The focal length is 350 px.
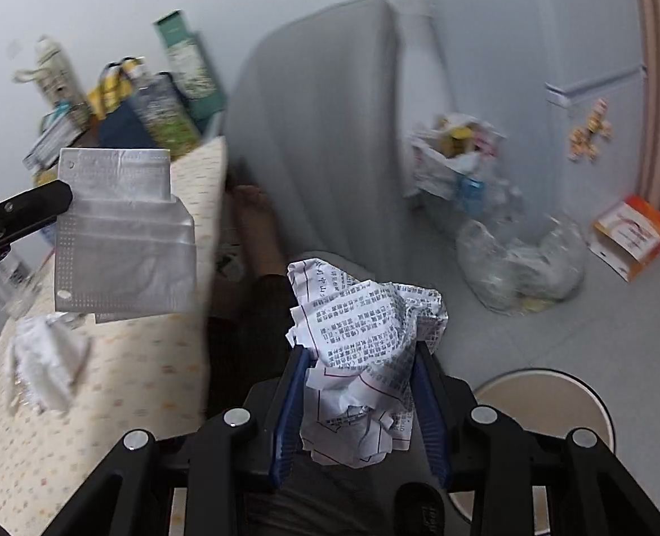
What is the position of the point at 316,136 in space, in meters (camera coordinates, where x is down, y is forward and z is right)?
(-0.224, 0.562, -0.025)

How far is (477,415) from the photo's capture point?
0.243ft

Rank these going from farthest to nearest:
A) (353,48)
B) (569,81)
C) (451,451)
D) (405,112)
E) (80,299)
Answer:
(405,112)
(569,81)
(353,48)
(80,299)
(451,451)

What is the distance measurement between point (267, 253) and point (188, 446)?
0.606 meters

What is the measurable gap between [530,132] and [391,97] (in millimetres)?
673

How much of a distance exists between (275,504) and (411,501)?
0.556 meters

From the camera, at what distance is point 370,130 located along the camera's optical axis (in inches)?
13.35

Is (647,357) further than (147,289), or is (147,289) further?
(647,357)

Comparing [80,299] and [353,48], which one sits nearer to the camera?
[80,299]

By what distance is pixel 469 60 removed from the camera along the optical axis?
0.841m

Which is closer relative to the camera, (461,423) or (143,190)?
(461,423)

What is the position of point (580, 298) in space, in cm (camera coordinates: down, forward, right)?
(9.5, 82.7, 74.0)

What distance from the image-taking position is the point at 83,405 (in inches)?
9.34

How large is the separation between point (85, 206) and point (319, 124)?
46.3cm

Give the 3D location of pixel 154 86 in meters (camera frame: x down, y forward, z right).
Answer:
(-0.355, 0.554, -0.356)

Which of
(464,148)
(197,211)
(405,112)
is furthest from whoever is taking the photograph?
(405,112)

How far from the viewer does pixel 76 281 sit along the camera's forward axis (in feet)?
0.456

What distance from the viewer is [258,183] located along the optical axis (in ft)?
2.286

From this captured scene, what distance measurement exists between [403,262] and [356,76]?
23.5cm

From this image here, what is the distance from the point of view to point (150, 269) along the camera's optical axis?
0.167 metres

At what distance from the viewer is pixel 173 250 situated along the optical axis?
0.578 feet

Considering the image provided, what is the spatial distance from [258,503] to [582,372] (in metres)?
0.851

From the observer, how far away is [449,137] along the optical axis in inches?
39.73
